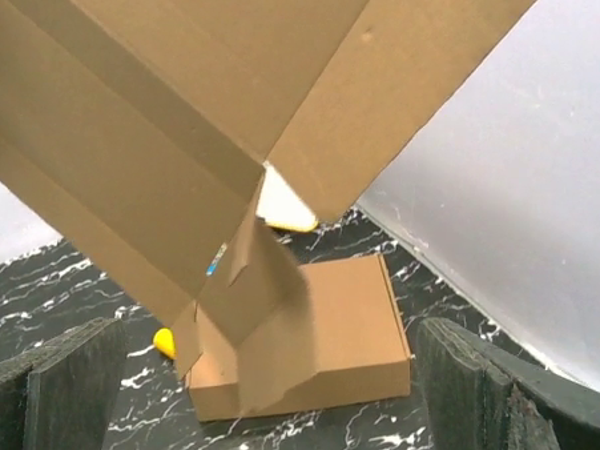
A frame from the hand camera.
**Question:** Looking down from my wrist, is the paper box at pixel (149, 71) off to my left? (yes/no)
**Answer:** yes

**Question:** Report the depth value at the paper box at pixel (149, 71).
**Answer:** roughly 31.1 centimetres

